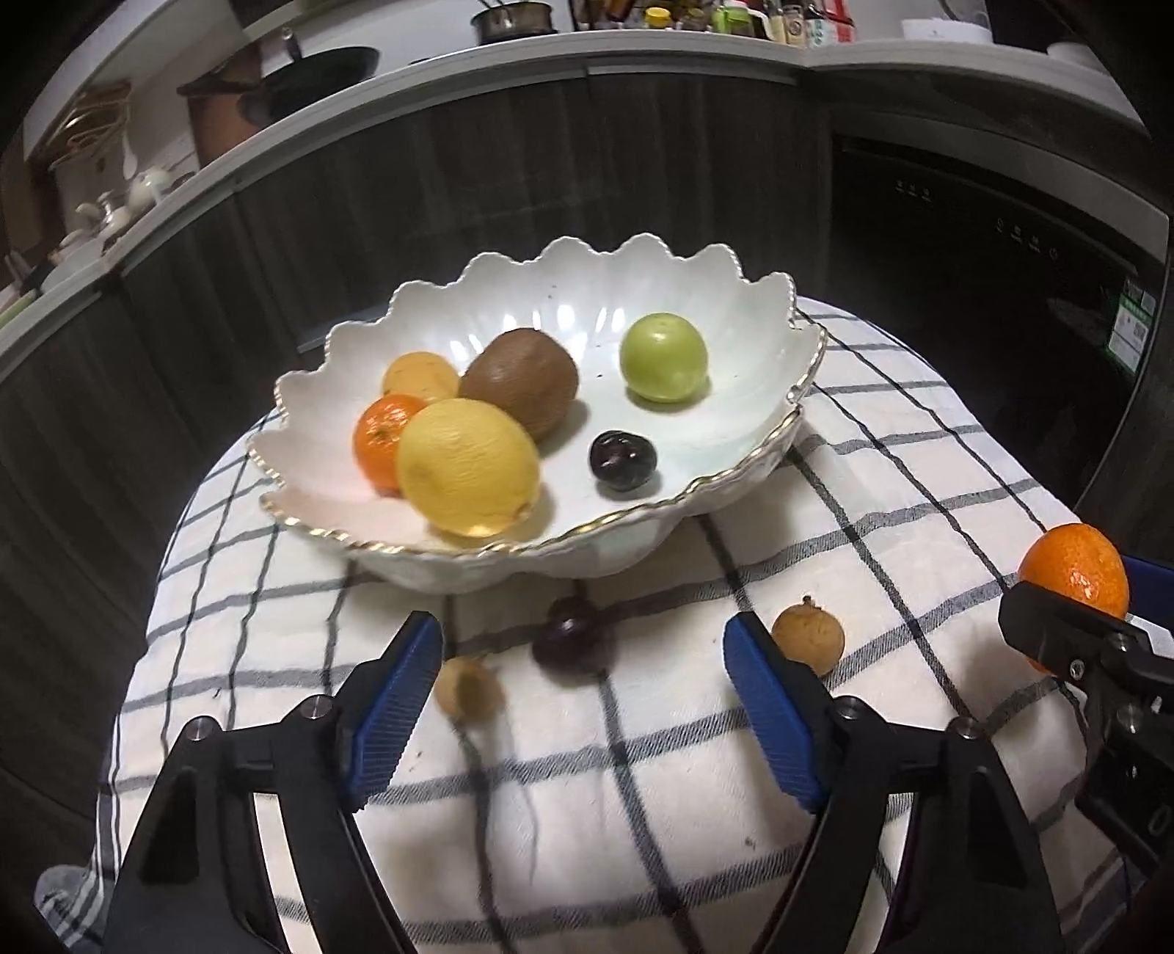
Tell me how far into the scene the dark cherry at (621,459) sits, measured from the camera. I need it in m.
0.184 m
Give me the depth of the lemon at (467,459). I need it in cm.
16.0 cm
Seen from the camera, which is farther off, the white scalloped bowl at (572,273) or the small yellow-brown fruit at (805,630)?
The white scalloped bowl
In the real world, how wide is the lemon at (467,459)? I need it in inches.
2.2 in
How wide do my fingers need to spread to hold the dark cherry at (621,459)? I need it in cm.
2.8 cm
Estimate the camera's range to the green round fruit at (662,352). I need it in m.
0.216 m
